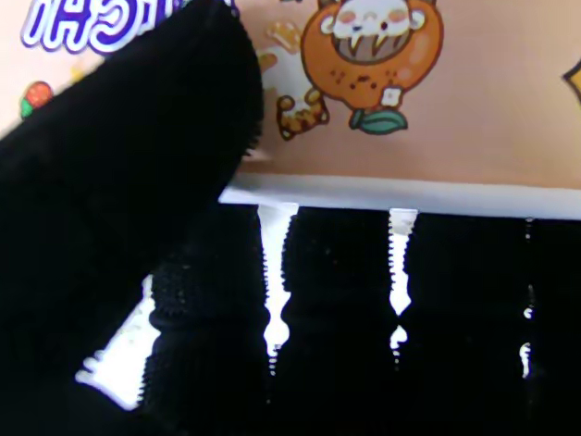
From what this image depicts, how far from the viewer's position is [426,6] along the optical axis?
9.6 centimetres

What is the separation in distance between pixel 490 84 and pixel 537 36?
0.46 inches

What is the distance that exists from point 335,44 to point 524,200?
1.86 inches

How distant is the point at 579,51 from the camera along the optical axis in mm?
87

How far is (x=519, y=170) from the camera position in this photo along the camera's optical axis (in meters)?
0.088

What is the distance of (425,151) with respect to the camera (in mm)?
93

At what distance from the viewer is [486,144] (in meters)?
0.089

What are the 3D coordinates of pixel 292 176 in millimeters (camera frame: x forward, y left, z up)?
(101, -1, 8)

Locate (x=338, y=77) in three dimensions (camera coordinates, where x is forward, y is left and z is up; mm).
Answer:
(100, -10, 28)

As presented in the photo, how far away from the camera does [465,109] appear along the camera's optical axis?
0.299 ft

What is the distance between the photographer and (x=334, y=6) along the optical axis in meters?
0.102

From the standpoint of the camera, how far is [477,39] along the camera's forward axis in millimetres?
92

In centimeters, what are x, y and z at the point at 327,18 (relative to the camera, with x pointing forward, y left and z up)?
(10.3, -0.8, 4.1)

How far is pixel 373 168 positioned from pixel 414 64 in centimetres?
2.2

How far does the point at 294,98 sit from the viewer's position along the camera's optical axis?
4.06 inches
